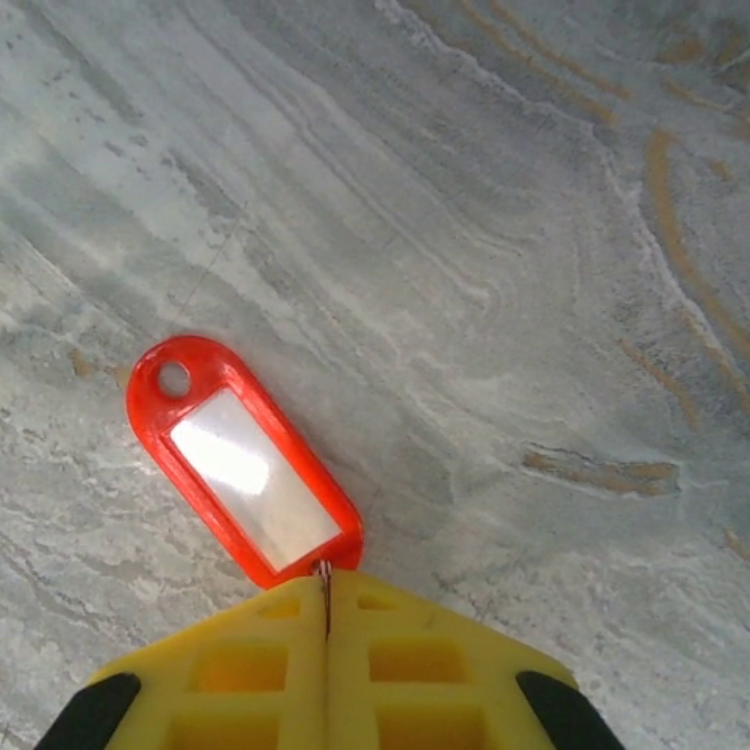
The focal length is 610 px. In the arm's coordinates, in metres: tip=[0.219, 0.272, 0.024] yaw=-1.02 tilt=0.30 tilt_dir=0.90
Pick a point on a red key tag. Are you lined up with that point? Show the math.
Red key tag: at (244, 478)
Spot straight below the gripper: (332, 579)
Gap right in the image ≈ -0.014 m
Gap up in the image ≈ 0.018 m
Image right, in the arm's axes = (cos(yaw), sin(yaw)) = (cos(-1.02), sin(-1.02)) = (0.523, -0.852)
Image up, in the arm's axes = (-sin(yaw), cos(yaw)) = (0.852, 0.523)
Move = gap right * image right + gap up * image up = -0.014 * (0.523, -0.852) + 0.018 * (0.852, 0.523) = (0.008, 0.021) m
Target = tip + move = (0.219, 0.272) + (0.008, 0.021) = (0.227, 0.293) m
Distance to move = sqrt(0.008^2 + 0.021^2) = 0.022 m
Lined up (within 0.02 m)? 0.022 >= 0.02, so no
